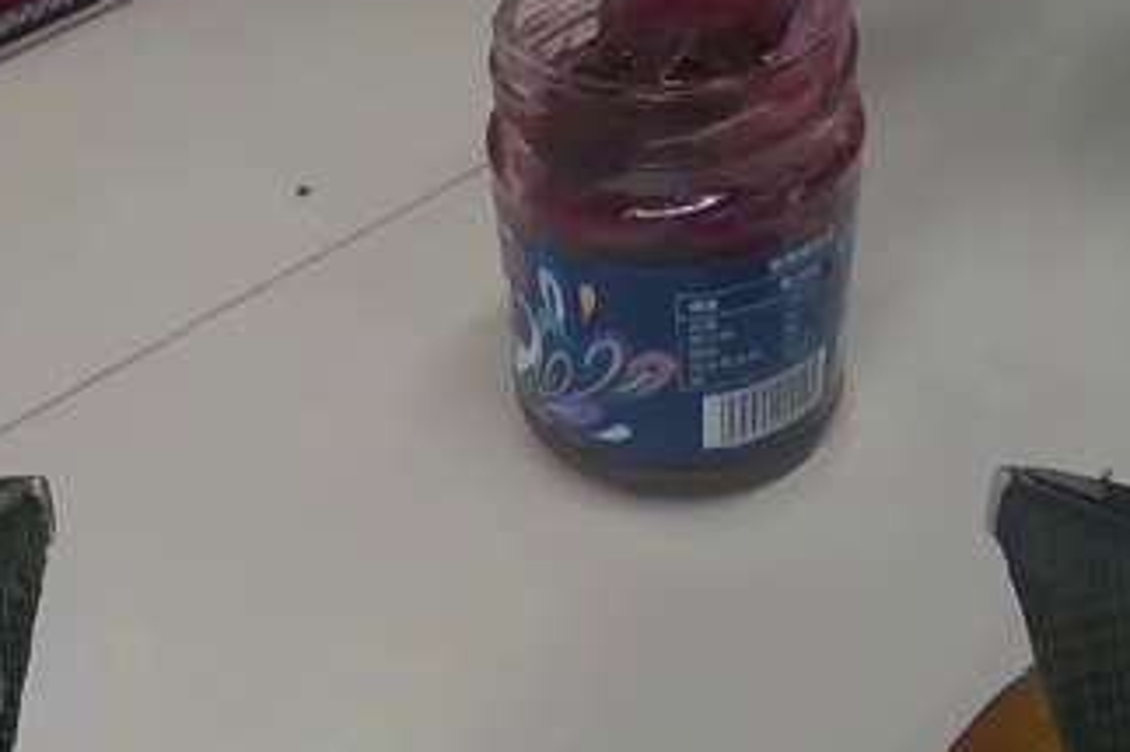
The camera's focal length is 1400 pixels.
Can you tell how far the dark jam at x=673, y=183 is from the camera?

about 205 millimeters

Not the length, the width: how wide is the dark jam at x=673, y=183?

about 56 millimeters

